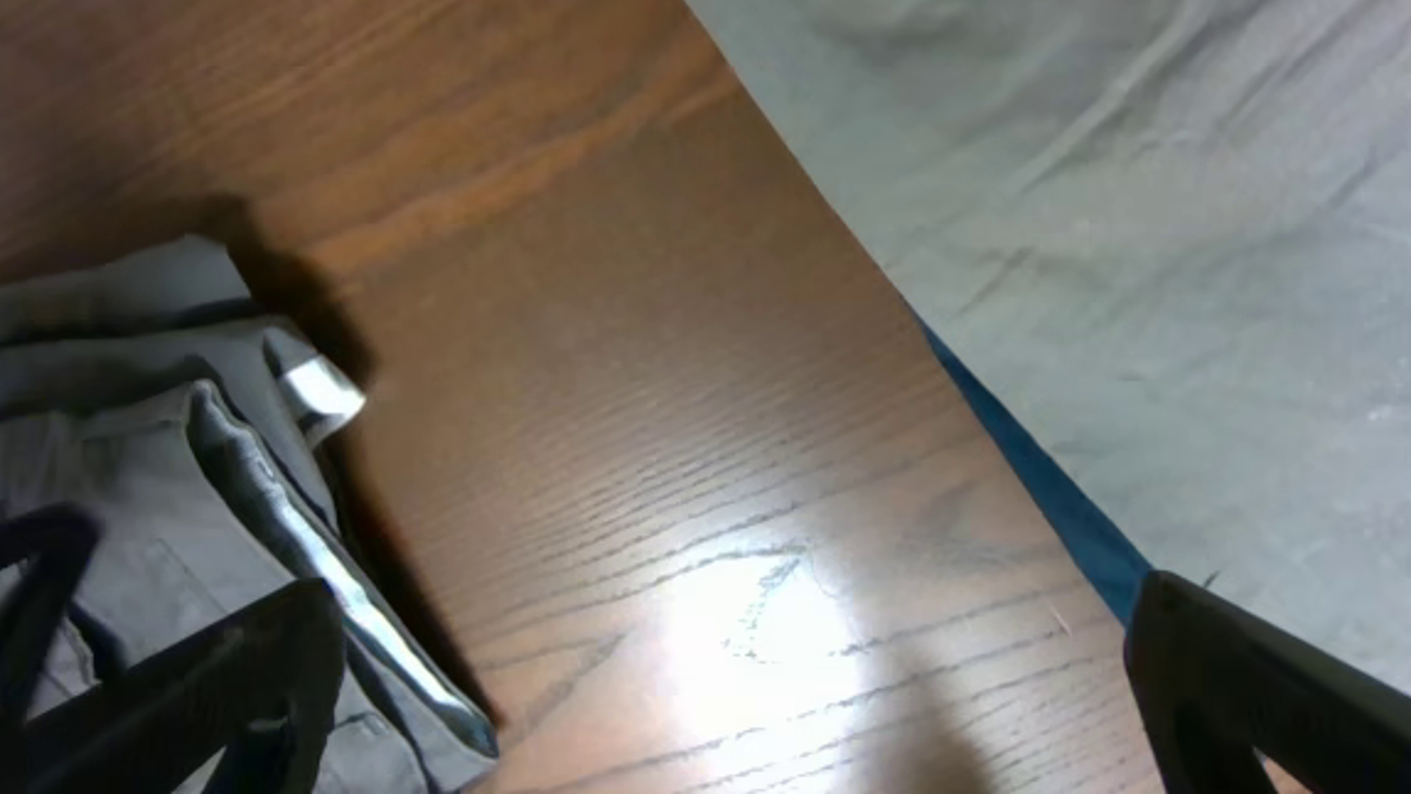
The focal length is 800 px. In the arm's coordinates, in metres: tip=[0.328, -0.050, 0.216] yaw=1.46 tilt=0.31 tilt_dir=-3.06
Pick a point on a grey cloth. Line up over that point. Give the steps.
Grey cloth: pixel (153, 426)
Where the gripper would land: (766, 365)
Gap right in the picture ≈ -0.240 m
Gap up in the picture ≈ -0.023 m
Picture right, in the arm's axes = (cos(yaw), sin(yaw)) = (cos(1.46), sin(1.46)) = (0.111, 0.994)
Picture up, in the arm's axes = (-sin(yaw), cos(yaw)) = (-0.994, 0.111)
Move = gap right * picture right + gap up * picture up = -0.240 * (0.111, 0.994) + (-0.023) * (-0.994, 0.111) = (-0.004, -0.241) m
New position = tip + move = (0.328, -0.050) + (-0.004, -0.241) = (0.324, -0.291) m
Distance to move = sqrt((-0.004)^2 + (-0.241)^2) = 0.241 m
Lined up to begin with (within 0.02 m)? 0.241 >= 0.02, so no
